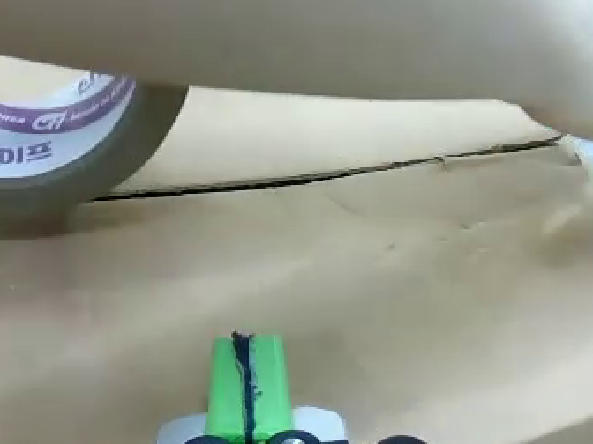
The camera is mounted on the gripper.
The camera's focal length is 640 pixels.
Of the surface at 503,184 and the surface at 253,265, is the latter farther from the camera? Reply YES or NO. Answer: NO
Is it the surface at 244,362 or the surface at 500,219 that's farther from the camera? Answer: The surface at 500,219
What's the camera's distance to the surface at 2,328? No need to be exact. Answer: 0.17 m
